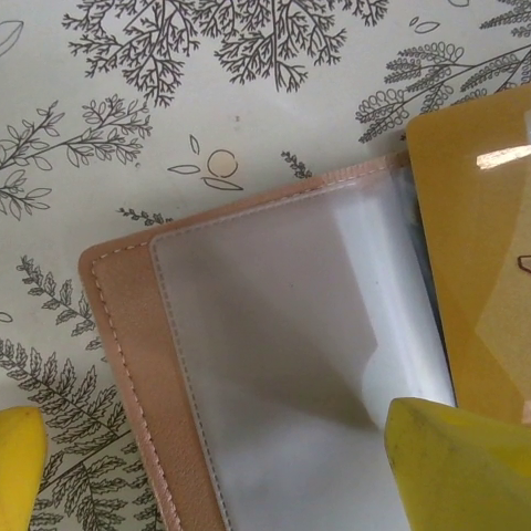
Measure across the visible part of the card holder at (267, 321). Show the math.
Physical size ≈ 7.7 cm
Edge pixels: (132, 422), (436, 330)
Size in the image = √((436 - 132)² + (422 - 330)²) = 318 px
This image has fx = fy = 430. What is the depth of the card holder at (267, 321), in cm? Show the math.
Distance from the camera = focal length · physical size / size in the image = 430 · 7.7 / 318 = 10.4 cm
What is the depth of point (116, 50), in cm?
11.0
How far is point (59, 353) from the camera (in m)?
0.109
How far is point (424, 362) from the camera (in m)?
0.103
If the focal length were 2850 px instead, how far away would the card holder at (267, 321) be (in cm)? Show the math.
Distance from the camera = focal length · physical size / size in the image = 2850 · 7.7 / 318 = 69.0 cm
